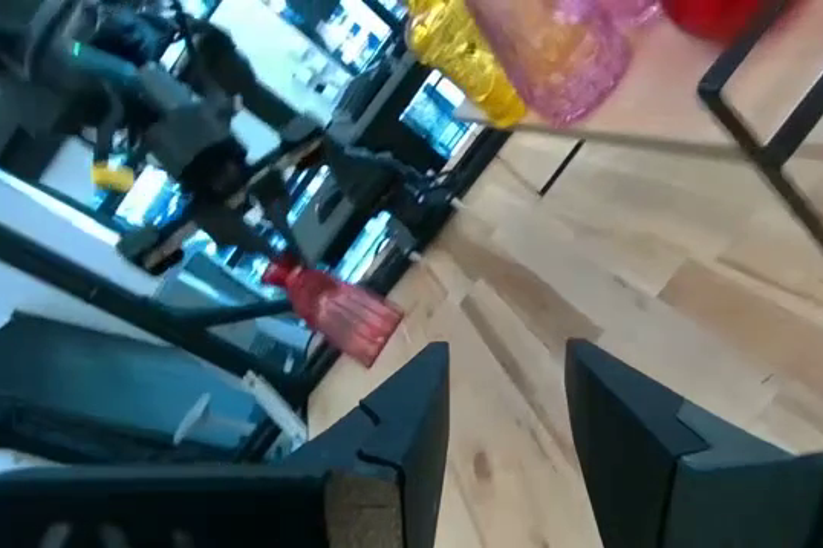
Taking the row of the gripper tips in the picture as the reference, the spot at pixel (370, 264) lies above it.
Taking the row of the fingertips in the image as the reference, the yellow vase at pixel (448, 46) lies above it.
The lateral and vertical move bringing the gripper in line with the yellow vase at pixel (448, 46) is 0.021 m left and 0.085 m up.
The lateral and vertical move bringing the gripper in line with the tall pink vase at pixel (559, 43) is 0.044 m right and 0.081 m up.
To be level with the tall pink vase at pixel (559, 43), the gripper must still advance 0.213 m.
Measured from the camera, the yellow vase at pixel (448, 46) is 0.357 m away.
